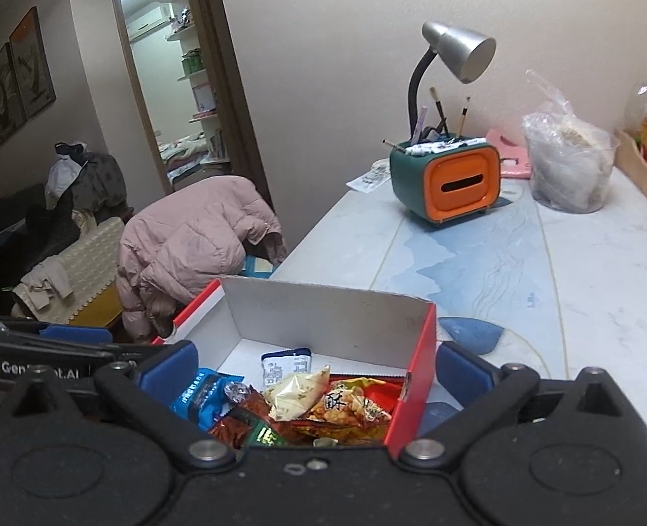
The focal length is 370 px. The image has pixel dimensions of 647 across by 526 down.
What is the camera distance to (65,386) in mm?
73

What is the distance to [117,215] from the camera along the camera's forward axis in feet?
5.884

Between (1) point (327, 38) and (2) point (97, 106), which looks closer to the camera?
(1) point (327, 38)

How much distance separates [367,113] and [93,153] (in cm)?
153.4

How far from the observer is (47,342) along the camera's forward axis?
0.128 metres

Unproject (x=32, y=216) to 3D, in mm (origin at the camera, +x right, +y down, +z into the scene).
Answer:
(-1767, -275, 1703)

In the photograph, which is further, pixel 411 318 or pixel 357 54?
pixel 357 54

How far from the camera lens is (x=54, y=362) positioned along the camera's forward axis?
12.2 centimetres

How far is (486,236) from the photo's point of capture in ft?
2.065

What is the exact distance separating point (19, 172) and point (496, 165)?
133.99 inches

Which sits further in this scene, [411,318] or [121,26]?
[121,26]

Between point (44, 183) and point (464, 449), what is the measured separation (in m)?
2.946

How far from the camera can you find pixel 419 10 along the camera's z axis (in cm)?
86.8

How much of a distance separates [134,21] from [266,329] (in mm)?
5077

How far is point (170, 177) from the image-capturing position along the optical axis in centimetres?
318.4

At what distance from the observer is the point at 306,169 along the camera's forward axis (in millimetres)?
1323

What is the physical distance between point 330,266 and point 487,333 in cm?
30.3

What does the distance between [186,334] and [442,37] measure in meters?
0.800

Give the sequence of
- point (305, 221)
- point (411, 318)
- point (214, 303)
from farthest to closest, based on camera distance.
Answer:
point (305, 221), point (214, 303), point (411, 318)

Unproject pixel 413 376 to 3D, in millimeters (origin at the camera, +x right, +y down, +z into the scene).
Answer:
(74, 94, 287)

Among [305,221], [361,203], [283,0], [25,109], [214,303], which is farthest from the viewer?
[25,109]

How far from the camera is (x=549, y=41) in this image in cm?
75.7

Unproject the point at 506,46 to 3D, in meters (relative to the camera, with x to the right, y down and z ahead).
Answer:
(0.528, -0.618, 0.825)
